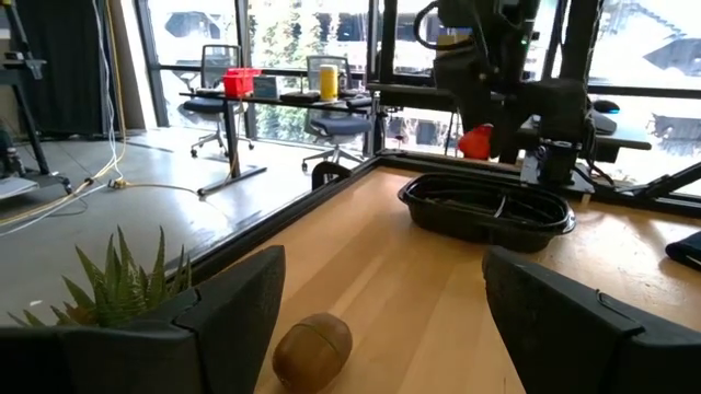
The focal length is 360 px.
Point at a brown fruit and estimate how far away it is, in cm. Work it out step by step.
Position in the image: (312, 350)
Opposite edges: (288, 331), (336, 374)
Size in pixels = √((336 − 288)² + (374 − 331)²) = 64 px
Real size ≈ 4.8 cm
Distance = focal length × real size / size in pixels = 360 × 4.8 / 64 = 27.0 cm
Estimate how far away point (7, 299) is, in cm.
146.6
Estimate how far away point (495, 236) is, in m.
0.46
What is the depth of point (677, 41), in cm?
231.3
